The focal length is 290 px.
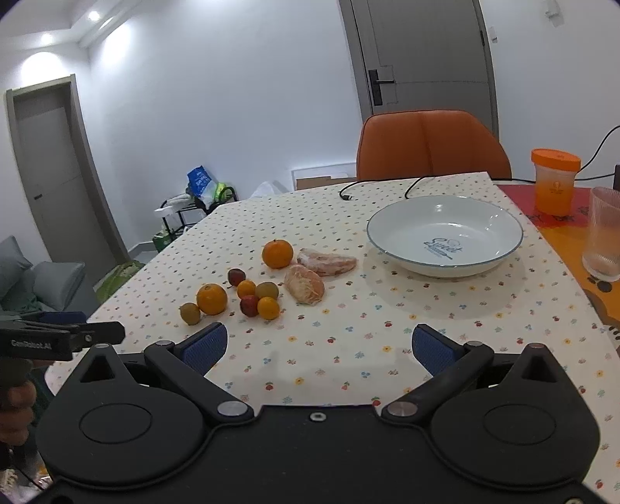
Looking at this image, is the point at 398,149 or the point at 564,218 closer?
the point at 564,218

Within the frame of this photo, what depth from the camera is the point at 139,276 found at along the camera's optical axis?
1.543 ft

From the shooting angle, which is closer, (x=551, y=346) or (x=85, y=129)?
(x=551, y=346)

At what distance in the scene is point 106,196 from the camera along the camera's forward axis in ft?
7.257

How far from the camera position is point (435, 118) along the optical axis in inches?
29.92

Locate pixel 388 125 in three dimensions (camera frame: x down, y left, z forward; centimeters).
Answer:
(-37.4, -19.9, 75.3)

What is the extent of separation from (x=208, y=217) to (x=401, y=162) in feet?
1.768

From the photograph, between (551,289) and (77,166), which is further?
(77,166)

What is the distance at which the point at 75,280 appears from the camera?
3.888 feet

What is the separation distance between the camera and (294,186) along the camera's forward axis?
193.9 cm

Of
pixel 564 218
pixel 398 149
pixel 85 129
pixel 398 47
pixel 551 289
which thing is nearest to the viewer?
pixel 551 289

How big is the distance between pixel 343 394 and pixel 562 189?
483mm

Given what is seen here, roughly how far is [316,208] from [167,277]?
0.318 meters

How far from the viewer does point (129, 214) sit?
8.042ft

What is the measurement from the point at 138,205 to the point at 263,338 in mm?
2736

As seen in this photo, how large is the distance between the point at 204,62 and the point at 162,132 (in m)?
0.677

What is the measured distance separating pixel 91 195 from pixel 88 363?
9.726ft

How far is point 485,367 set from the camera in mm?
73

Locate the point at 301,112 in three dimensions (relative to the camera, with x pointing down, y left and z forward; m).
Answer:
(-0.937, 0.111, 1.719)

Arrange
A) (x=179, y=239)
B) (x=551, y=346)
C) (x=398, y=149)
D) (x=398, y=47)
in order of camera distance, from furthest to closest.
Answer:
1. (x=398, y=47)
2. (x=398, y=149)
3. (x=179, y=239)
4. (x=551, y=346)

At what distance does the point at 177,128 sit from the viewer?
6.290ft

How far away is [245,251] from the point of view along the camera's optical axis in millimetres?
469

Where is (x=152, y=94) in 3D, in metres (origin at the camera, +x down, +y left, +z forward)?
(-1.308, 1.342, 1.791)
